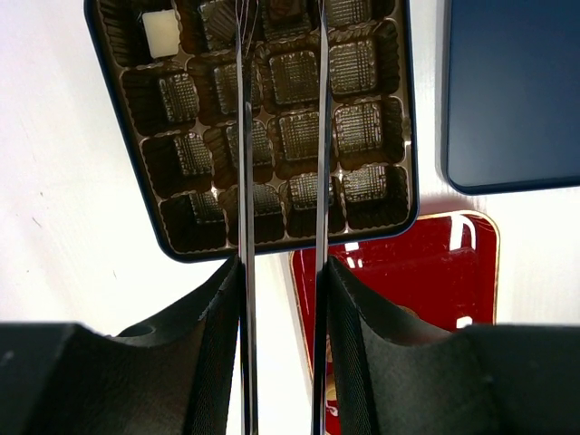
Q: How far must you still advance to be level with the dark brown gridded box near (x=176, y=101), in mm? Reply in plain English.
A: Projected onto the approach axis, the distance from the fingertips to the dark brown gridded box near (x=176, y=101) comes to 159 mm.
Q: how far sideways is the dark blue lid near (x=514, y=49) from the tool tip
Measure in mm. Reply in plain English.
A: The sideways correction needed to align the end effector with the dark blue lid near (x=514, y=49) is 158 mm right.
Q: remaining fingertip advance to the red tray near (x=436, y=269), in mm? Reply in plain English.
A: For the fingertips to be even with the red tray near (x=436, y=269), the arm must advance 81 mm.
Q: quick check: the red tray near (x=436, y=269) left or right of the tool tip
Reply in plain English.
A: Horizontally, the red tray near (x=436, y=269) is offset from the gripper to the right.
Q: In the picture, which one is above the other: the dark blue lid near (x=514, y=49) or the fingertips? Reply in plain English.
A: The dark blue lid near (x=514, y=49) appears above the fingertips in the picture.
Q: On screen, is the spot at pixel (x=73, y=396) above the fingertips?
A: No.
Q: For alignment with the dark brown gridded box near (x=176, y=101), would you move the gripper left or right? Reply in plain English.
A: For alignment with the dark brown gridded box near (x=176, y=101), the direction of travel is left.
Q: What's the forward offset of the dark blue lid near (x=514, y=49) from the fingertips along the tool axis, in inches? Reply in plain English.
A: In the pointing direction, the distance still to close between the jaws and the dark blue lid near (x=514, y=49) is 6.3 in.
